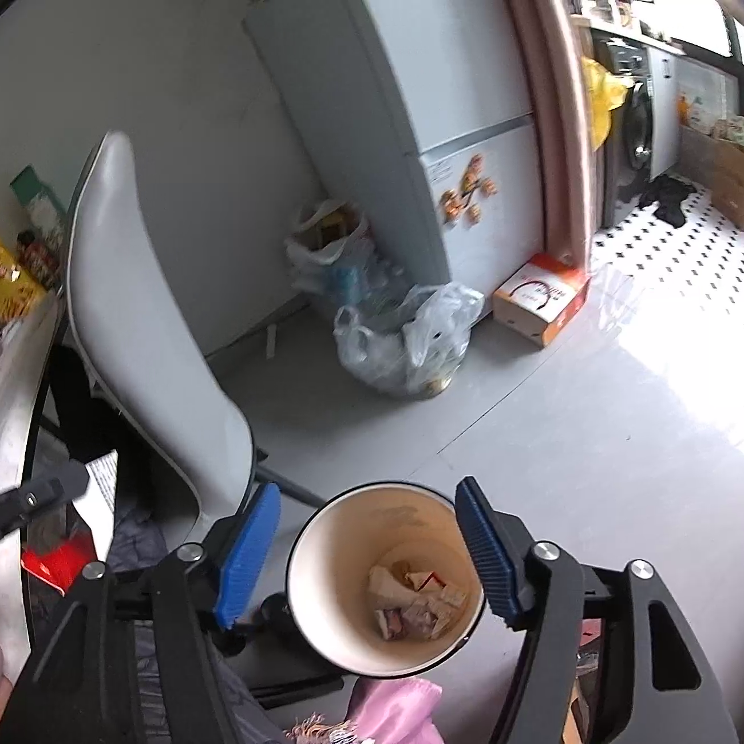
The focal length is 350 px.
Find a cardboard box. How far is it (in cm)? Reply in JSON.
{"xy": [545, 293], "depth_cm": 89.2}
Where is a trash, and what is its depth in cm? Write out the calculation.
Position in the image: (408, 349)
Endpoints: (337, 350), (469, 336)
Span in pixels = √((469 - 337)² + (350 - 336)²) = 133 px
Real span ≈ 33.8 cm
Depth = focal length · real span / span in pixels = 350 · 33.8 / 133 = 88.9 cm
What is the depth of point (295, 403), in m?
1.078
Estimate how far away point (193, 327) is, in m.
1.118
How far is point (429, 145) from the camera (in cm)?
58.0
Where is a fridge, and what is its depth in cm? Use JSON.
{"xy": [395, 94], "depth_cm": 48.6}
